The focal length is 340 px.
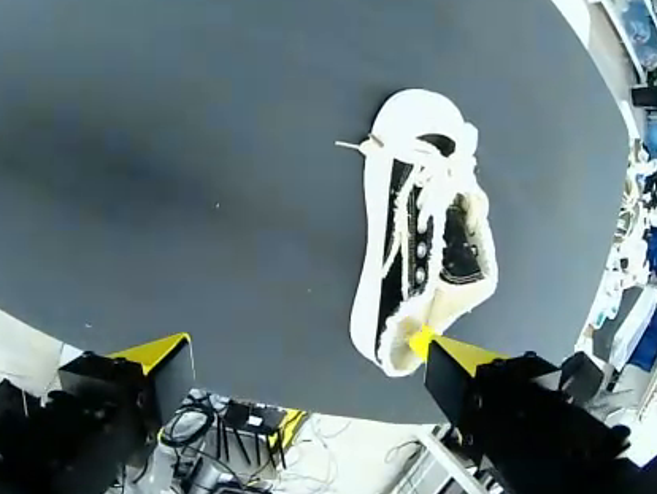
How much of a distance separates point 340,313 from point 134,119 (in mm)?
252

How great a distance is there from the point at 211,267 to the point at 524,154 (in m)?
0.39

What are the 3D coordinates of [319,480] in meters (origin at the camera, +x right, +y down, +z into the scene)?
(-0.028, 1.213, 1.433)

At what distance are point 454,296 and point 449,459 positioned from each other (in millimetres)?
1529

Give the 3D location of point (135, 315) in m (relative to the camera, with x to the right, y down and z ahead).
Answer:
(-0.165, 0.062, 0.251)

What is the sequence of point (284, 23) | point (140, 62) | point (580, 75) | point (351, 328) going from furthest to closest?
point (580, 75) > point (351, 328) > point (284, 23) > point (140, 62)

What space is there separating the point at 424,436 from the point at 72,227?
1.75 metres

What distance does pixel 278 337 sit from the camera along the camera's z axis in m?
0.30

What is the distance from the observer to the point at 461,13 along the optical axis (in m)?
0.30

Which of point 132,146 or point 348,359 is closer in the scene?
point 132,146

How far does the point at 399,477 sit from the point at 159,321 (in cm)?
199.1

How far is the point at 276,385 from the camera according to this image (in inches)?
12.35

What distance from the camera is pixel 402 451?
61.78 inches

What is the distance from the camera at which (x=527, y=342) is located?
0.46 m

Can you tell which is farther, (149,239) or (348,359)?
(348,359)

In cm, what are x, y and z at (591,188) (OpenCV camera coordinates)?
(47.5, -9.4, 46.1)

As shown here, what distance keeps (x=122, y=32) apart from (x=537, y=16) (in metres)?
0.55

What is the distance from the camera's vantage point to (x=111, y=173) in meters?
0.22

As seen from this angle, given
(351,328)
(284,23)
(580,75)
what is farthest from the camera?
(580,75)

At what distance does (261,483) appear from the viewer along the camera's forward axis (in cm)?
88.3

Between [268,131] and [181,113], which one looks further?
[268,131]

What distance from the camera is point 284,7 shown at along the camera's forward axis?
0.781ft

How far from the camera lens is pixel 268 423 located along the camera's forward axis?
42.86 inches
